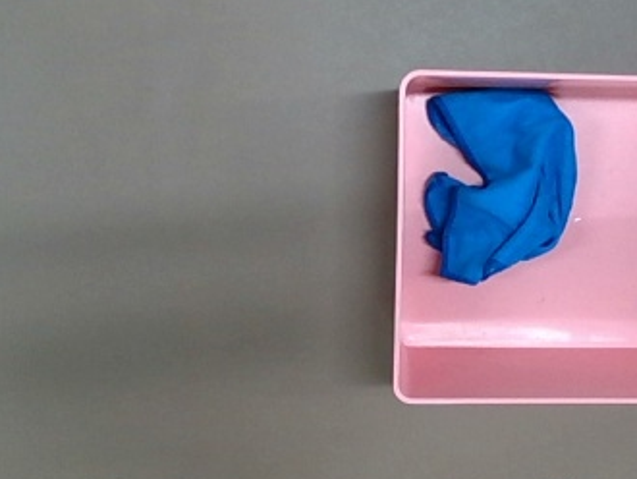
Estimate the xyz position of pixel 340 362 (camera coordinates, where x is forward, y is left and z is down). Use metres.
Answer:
(0.654, -0.020, 0.107)

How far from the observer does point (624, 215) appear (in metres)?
0.616

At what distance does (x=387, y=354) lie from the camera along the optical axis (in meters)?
0.650

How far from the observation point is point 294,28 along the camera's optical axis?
603 mm

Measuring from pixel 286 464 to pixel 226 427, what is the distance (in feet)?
0.207

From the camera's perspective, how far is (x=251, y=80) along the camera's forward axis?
612 mm

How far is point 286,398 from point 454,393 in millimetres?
167

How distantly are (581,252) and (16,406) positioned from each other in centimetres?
51.1

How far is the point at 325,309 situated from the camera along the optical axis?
0.646 metres

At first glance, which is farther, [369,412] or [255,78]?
[369,412]

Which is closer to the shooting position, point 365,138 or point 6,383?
point 365,138

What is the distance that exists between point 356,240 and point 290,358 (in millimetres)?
119

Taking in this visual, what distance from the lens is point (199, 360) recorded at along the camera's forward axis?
0.659 m

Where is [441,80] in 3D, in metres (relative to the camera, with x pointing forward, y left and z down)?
(0.538, -0.090, -0.116)

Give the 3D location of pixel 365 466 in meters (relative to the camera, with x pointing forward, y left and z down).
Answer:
(0.671, -0.043, 0.203)

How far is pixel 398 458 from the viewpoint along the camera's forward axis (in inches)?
26.30

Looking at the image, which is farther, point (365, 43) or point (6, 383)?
point (6, 383)

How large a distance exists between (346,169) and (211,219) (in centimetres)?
12.1

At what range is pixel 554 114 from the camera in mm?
572

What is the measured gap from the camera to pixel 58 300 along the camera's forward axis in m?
0.655

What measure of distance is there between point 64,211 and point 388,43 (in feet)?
0.997
